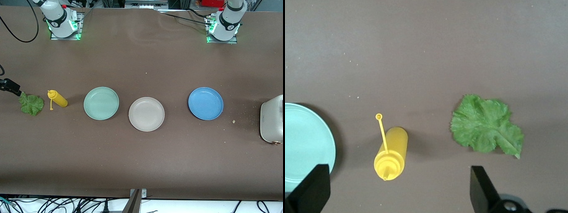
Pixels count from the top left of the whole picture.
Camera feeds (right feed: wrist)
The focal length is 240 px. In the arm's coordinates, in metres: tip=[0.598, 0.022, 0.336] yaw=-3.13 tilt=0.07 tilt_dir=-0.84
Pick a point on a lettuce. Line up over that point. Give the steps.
Lettuce: pixel (487, 125)
Spot straight below the gripper: (419, 102)
Error right in the image ~ 0.137 m
Error up in the image ~ -0.048 m
Image right, in the arm's axes = (cos(yaw), sin(yaw)) = (cos(-3.13), sin(-3.13)) = (-1.000, -0.012)
Image up, in the arm's axes = (-sin(yaw), cos(yaw)) = (0.012, -1.000)
Move = error right * image right + error up * image up = 0.137 * (-1.000, -0.012) + (-0.048) * (0.012, -1.000) = (-0.138, 0.046) m
New position = tip + move = (0.598, 0.022) + (-0.138, 0.046) = (0.460, 0.068) m
Distance to move = sqrt((-0.138)**2 + 0.046**2) = 0.145 m
Lined up to begin with (within 0.02 m)? 0.145 >= 0.02, so no
